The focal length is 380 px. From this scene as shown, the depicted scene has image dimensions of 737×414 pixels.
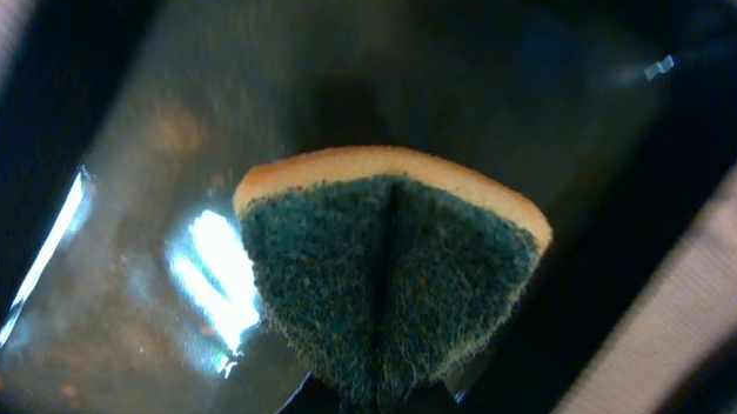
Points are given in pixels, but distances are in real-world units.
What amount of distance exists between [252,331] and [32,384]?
0.09 metres

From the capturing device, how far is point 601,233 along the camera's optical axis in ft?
0.48

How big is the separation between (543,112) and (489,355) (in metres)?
0.10

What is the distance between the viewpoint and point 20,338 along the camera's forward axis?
14.5 cm

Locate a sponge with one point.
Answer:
(389, 276)

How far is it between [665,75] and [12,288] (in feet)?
0.82

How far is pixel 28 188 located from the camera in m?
0.12

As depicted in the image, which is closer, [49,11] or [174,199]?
[49,11]

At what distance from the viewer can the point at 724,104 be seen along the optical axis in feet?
0.40

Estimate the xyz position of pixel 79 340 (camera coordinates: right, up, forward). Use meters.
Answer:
(-0.112, -0.052, 0.148)

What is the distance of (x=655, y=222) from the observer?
129mm

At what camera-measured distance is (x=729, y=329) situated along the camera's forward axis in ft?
0.62

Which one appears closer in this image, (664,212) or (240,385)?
(664,212)

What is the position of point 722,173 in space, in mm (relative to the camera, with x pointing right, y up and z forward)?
(112, 11, 117)

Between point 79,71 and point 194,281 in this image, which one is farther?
point 194,281

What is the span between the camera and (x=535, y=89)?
14.6cm

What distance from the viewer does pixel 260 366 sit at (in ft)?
0.53

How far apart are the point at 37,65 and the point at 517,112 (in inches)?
5.97
